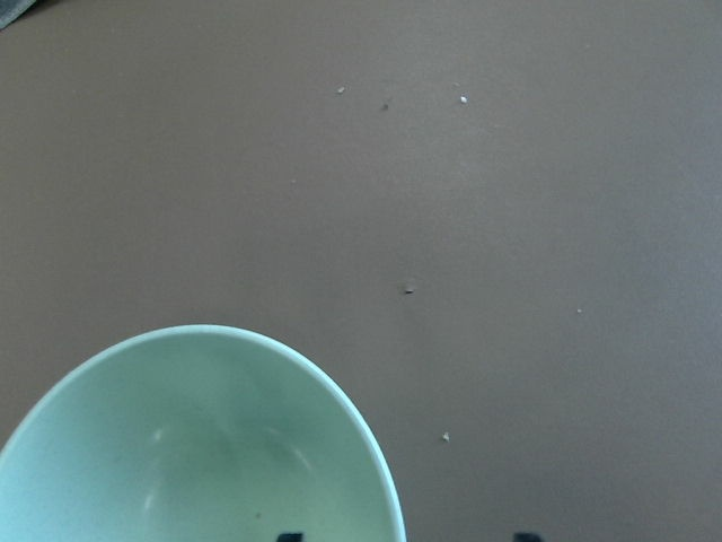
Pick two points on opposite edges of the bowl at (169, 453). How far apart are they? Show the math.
True size ≈ 12.6 cm
Edges: (14, 433), (372, 433)
Apparent size = 372 - 14 = 358 px
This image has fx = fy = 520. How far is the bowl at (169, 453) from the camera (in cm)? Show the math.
Depth = focal length · true size / apparent size = 520 · 12.6 / 358 = 18.3 cm
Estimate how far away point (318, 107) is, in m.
0.259
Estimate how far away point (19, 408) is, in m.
0.231
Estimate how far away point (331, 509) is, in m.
0.191
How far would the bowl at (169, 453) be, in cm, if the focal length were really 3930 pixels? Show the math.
Depth = focal length · true size / apparent size = 3930 · 12.6 / 358 = 138.3 cm
